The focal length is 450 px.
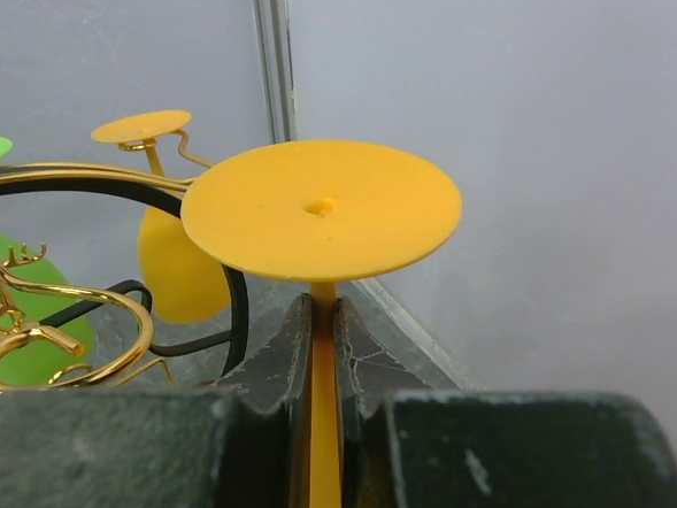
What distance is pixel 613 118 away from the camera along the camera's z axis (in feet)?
0.78

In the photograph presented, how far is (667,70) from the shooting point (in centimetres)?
21.1

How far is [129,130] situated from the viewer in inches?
12.89

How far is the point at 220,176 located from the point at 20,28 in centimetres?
47.5

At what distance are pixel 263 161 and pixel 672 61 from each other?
199mm

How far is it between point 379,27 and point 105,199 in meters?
0.40

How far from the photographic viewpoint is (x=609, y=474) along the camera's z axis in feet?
0.10

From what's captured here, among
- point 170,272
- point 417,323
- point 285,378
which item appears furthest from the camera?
point 417,323

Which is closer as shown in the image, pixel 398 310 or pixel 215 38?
pixel 398 310

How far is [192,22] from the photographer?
1.728 ft

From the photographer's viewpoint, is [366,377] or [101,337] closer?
[366,377]

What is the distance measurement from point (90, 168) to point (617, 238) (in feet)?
0.94

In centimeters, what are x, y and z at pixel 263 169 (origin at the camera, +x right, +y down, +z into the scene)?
(-2.2, -2.5, 13.4)

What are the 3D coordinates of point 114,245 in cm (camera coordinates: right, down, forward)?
(-30.6, -1.2, 60.4)

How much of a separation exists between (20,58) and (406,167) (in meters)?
0.51

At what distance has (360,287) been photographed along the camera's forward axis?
1.841ft

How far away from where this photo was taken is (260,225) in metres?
0.11

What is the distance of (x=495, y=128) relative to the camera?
0.31 metres

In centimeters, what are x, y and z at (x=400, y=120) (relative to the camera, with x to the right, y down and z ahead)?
(5.6, -12.2, 40.9)

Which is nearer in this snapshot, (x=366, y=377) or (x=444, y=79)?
(x=366, y=377)

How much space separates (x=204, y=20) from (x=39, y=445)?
59.8 cm

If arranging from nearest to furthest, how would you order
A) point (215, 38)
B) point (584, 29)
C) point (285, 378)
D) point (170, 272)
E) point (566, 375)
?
point (285, 378), point (584, 29), point (566, 375), point (170, 272), point (215, 38)

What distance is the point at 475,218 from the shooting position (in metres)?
0.36
